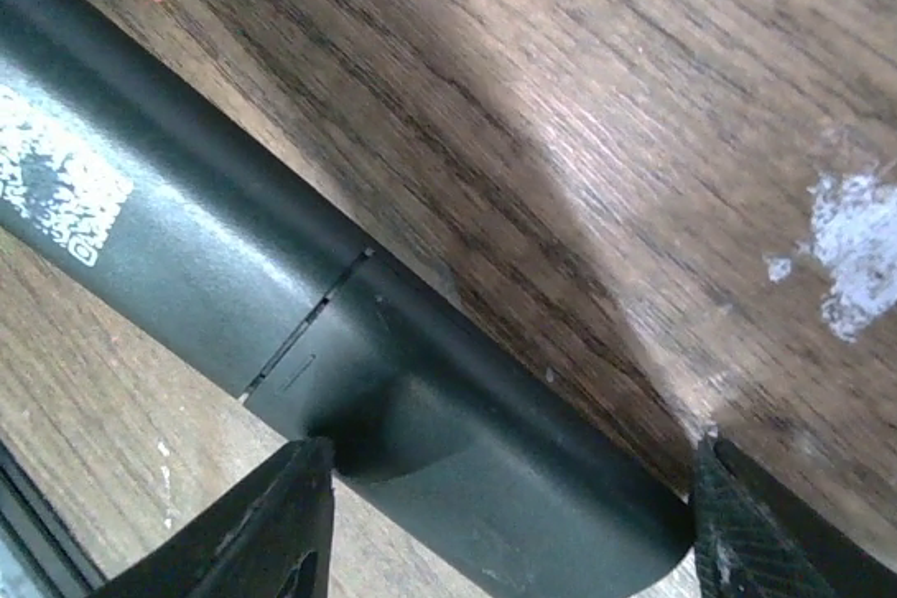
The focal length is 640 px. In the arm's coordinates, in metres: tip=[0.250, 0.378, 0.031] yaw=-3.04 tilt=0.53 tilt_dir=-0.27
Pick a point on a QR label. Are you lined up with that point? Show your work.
QR label: at (60, 186)
Spot straight below the gripper: (534, 477)
Offset right in the image ≈ -0.052 m
Offset up in the image ≈ 0.044 m
Image right, in the arm's axes = (cos(yaw), sin(yaw)) = (cos(-3.04), sin(-3.04)) = (-0.995, -0.101)
Image up, in the arm's axes = (-sin(yaw), cos(yaw)) = (0.101, -0.995)
Move = offset right × image right + offset up × image up = -0.052 × (-0.995, -0.101) + 0.044 × (0.101, -0.995) = (0.056, -0.039) m
Target = tip + move = (0.250, 0.378) + (0.056, -0.039) = (0.306, 0.339) m
Distance to move = √(0.056² + (-0.039)²) = 0.068 m
Lined up (within 0.02 m)? 0.068 ≥ 0.02, so no
